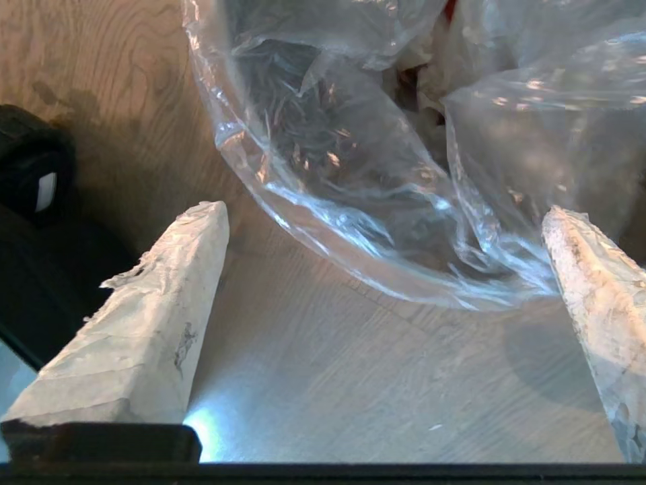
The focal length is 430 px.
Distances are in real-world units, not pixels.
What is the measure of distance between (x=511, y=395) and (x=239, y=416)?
0.425 metres

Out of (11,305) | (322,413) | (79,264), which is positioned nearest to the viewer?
(11,305)

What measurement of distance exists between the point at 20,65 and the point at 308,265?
417 mm

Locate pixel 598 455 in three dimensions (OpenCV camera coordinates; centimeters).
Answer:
(37.2, 28.7, 55.6)

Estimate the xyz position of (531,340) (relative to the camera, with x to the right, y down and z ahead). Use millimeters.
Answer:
(257, 121, 518)

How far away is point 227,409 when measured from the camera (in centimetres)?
71.8

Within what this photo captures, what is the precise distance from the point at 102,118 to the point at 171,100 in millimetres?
102

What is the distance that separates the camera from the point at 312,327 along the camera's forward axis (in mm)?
594

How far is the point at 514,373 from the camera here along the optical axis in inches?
21.35

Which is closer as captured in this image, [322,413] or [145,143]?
[145,143]

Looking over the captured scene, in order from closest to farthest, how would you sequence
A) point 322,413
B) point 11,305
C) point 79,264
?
point 11,305
point 79,264
point 322,413

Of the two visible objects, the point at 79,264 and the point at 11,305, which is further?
the point at 79,264

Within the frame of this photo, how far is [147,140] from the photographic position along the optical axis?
53.7 centimetres

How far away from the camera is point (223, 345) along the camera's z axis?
65.7 centimetres

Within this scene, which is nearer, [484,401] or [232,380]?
[484,401]

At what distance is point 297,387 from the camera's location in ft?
2.134

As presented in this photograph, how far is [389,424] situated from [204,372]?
0.980ft

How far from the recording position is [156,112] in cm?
51.7

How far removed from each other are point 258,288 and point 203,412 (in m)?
0.291

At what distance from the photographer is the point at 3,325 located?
355mm

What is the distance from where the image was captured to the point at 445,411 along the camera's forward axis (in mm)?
596

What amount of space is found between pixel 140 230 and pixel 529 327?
0.519 m

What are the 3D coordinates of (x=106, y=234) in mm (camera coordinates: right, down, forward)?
(-271, -10, 562)
